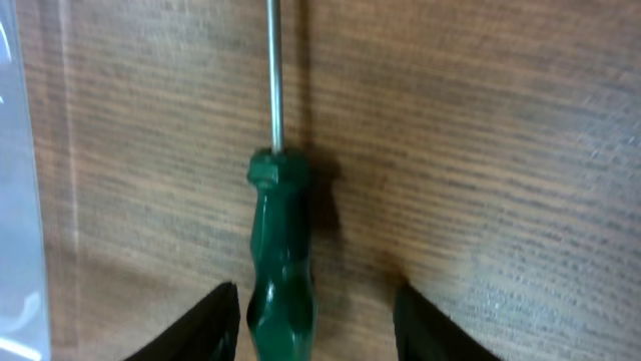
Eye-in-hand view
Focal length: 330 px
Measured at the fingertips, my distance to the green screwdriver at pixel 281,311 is 1.4cm.
